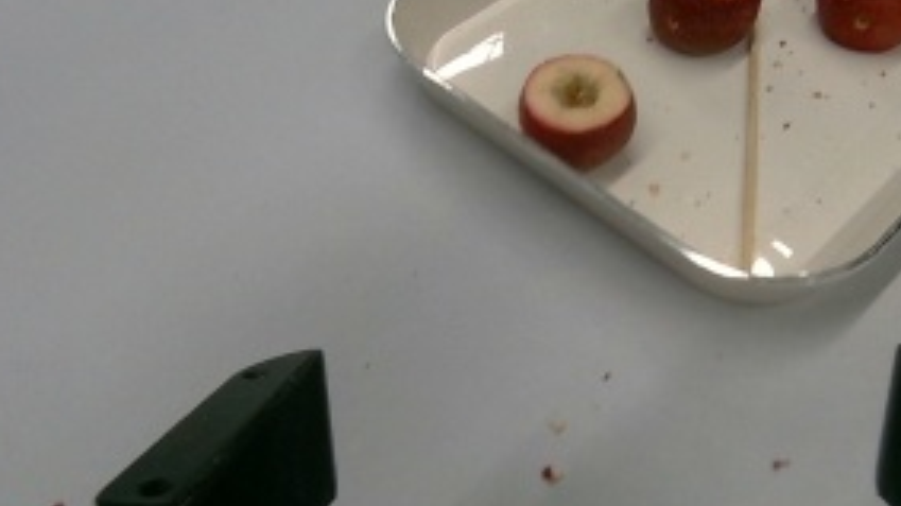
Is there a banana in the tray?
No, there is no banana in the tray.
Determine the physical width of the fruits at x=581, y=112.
That'd be about 30 mm.
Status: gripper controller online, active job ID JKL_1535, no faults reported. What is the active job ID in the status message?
JKL_1535
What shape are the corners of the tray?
Rounded
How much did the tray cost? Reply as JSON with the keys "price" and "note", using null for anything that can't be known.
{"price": null, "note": "The photo doesn't show what the tray cost."}
